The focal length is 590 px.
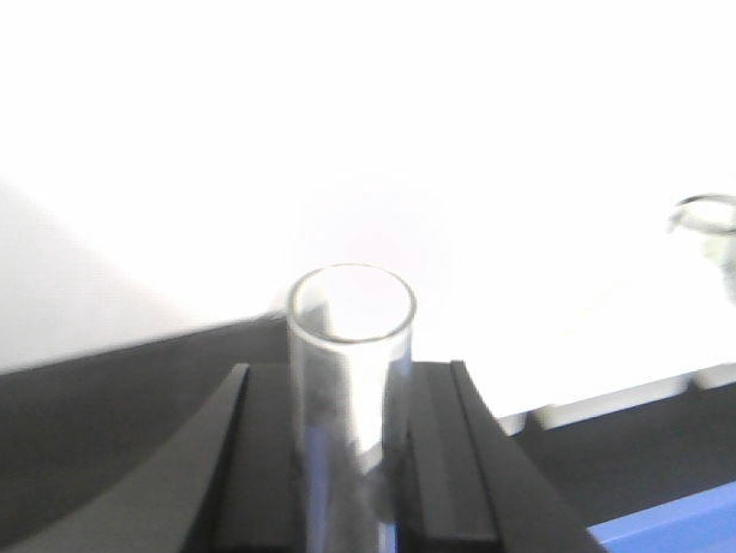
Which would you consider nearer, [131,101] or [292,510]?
[292,510]

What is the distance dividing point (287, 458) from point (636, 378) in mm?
479

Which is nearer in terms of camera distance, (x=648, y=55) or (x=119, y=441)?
(x=119, y=441)

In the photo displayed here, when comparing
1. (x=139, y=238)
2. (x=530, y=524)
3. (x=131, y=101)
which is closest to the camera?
(x=530, y=524)

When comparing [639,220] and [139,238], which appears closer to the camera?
[139,238]

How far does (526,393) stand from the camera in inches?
19.38

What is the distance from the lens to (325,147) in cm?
64.4

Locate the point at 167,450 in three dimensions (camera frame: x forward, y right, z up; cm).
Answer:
(8.3, -2.8, -2.4)

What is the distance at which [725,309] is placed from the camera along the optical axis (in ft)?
1.997

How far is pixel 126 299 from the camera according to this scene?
663mm

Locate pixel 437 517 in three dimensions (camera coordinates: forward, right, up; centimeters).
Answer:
(7.6, 0.9, -3.0)

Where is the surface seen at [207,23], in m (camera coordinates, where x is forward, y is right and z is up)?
(0.551, -0.152, 0.239)

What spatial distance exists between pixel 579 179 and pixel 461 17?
0.808 feet

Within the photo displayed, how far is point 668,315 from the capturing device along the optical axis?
535 millimetres

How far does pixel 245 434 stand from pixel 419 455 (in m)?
0.027

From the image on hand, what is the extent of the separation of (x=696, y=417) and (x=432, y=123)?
38.6cm

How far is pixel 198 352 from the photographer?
675mm

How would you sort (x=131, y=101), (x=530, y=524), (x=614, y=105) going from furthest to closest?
(x=614, y=105), (x=131, y=101), (x=530, y=524)

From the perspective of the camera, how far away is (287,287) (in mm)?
687

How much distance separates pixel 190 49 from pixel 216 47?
0.025m

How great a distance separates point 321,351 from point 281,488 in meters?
0.019

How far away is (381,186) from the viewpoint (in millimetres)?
676

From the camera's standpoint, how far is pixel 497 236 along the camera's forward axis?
687mm
